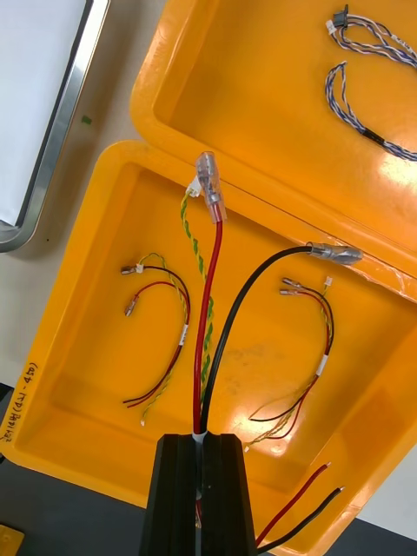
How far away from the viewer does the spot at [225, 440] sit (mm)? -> 104mm.
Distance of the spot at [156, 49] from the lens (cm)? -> 20.8cm.
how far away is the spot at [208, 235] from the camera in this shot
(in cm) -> 31.0cm.
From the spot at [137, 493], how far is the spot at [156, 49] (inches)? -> 14.5in.
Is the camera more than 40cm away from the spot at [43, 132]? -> No.
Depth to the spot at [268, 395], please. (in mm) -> 364mm.
